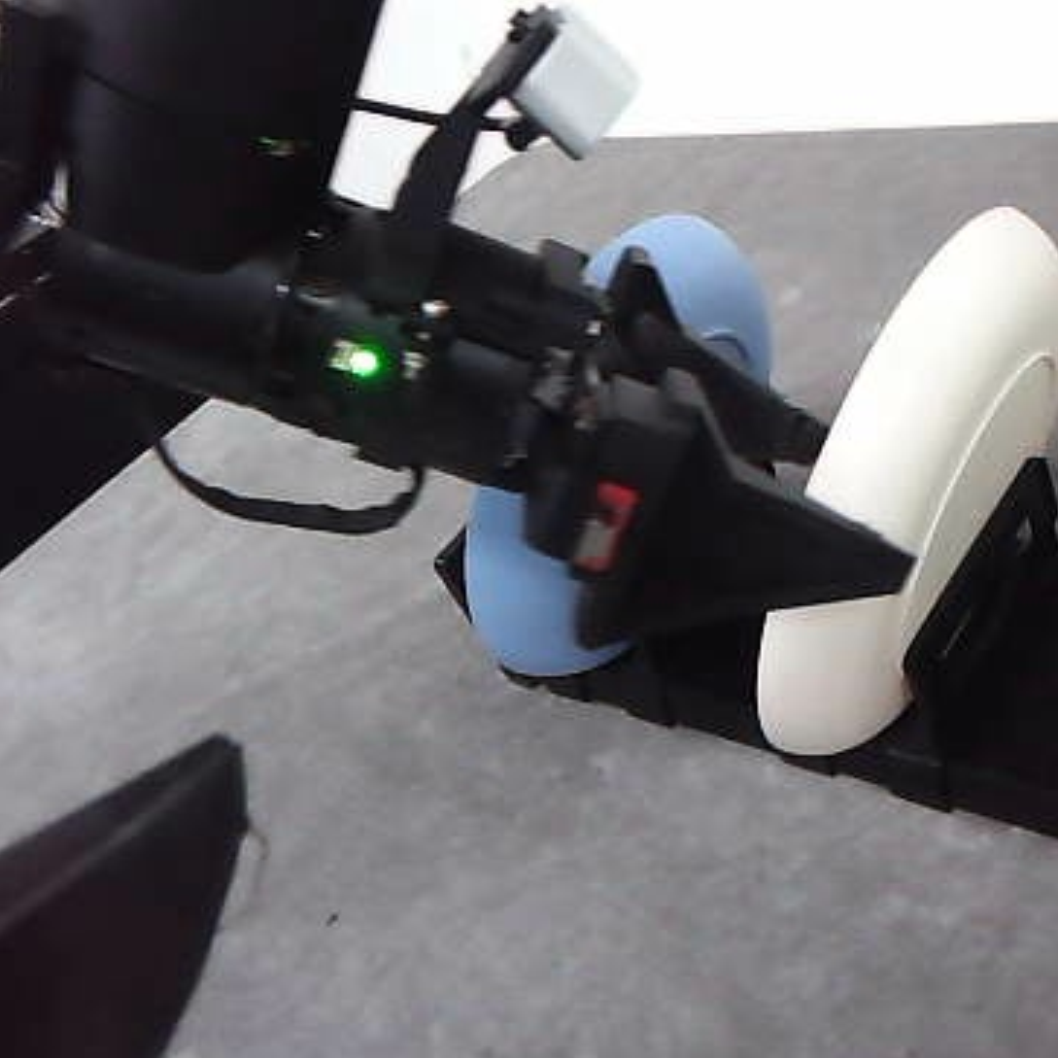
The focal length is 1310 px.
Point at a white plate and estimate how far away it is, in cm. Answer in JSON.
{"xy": [954, 397], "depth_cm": 36.3}
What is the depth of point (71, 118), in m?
0.296
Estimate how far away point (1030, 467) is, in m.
0.479
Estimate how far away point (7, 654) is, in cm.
79.6
